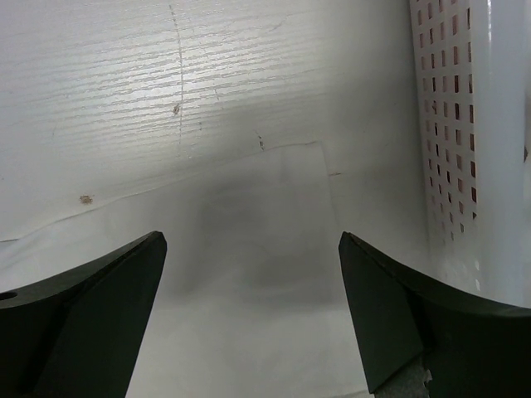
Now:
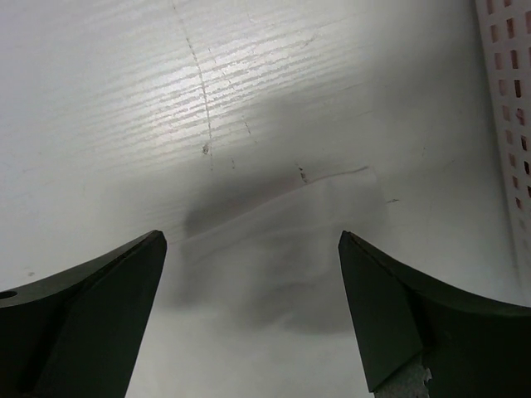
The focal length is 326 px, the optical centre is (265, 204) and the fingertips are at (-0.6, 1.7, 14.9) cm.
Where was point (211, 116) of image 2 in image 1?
[185, 80]
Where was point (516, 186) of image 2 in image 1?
[430, 167]
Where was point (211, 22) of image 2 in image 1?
out of view
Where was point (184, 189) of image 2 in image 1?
[153, 144]
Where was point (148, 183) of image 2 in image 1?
[119, 134]
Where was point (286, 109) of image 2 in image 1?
[252, 83]
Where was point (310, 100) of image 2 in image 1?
[274, 77]
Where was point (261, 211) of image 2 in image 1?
[221, 171]
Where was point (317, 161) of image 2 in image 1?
[274, 131]
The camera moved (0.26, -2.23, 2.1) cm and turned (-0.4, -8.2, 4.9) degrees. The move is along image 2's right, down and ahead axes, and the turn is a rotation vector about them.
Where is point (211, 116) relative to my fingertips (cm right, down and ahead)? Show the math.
Same point in image 1: (185, 80)
Lens distortion: small
With the camera's turn undone = (185, 80) rotated by (0.4, 8.2, -4.9) degrees = (223, 86)
Shift in y = 86 - 116 = -30 px
Pixels from centre = 86 - 204 = -118 px
Depth = (focal length * move down - pixels from centre * move ahead) / shift = (326 * (-2.23) - (-118) * 2.1) / (-30) = (-726.98 - (-247.8)) / (-30) = -479.18 / (-30) = 16.0 cm
Right of the camera = (x - centre x) * depth / focal length = (211 - 265) * 16.0 / 326 = -2.7 cm
Down from the camera = (y - centre y) * depth / focal length = (116 - 204) * 16.0 / 326 = -4.3 cm
From the fingertips = (right, down, depth) - fingertips = (-2.7, -4.3, 16.0) - (-0.6, 1.7, 14.9) = (-2.1, -6.0, 1.1) cm
Between the fingers? no
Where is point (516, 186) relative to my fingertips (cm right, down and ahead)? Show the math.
Same point in image 1: (430, 167)
Lens distortion: small
With the camera's turn undone = (430, 167) rotated by (0.4, 8.2, -4.9) degrees = (489, 144)
Shift in y = 144 - 186 = -42 px
Pixels from centre = 144 - 204 = -60 px
Depth = (focal length * move down - pixels from centre * move ahead) / shift = (326 * (-2.23) - (-60) * 2.1) / (-42) = (-726.98 - (-126)) / (-42) = -600.98 / (-42) = 14.3 cm
Right of the camera: about 11.2 cm
Down from the camera: about -0.8 cm
From the fingertips = (right, down, depth) - fingertips = (11.2, -0.8, 14.3) - (-0.6, 1.7, 14.9) = (11.8, -2.5, -0.6) cm
Between the fingers? no
